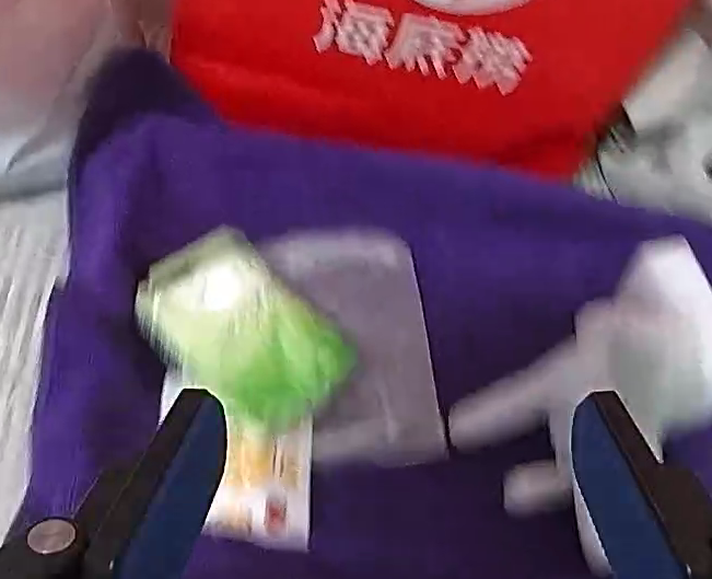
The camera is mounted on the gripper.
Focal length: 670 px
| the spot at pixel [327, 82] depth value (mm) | 306 |
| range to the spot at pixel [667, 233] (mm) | 354 |
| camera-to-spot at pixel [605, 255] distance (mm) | 356 |
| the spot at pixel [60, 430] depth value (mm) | 213 |
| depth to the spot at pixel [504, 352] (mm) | 315 |
